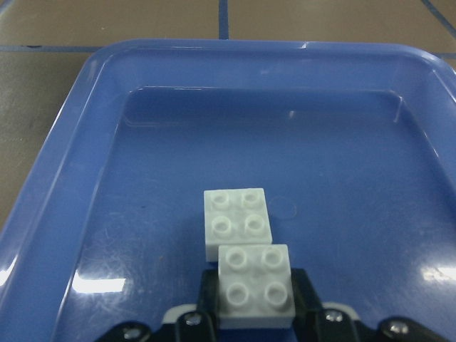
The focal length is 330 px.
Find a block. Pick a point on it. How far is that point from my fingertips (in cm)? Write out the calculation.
Where the fingertips would meet: pixel (253, 290), depth: about 16.0 cm
Block: pixel (255, 290), depth: about 13.9 cm
Forward = object depth - fingertip depth = 13.9 - 16.0 = -2.1 cm
Right of the fingertips: about -0.1 cm
Down from the fingertips: about -0.8 cm
Distance = sqrt(forward^2 + right^2 + down^2) = sqrt((-2.1)^2 + (-0.1)^2 + (-0.8)^2) = 2.2 cm
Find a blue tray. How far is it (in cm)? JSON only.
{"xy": [343, 128], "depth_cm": 23.7}
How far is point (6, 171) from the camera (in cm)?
20.8
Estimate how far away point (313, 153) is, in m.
0.221
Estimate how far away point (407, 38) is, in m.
0.330
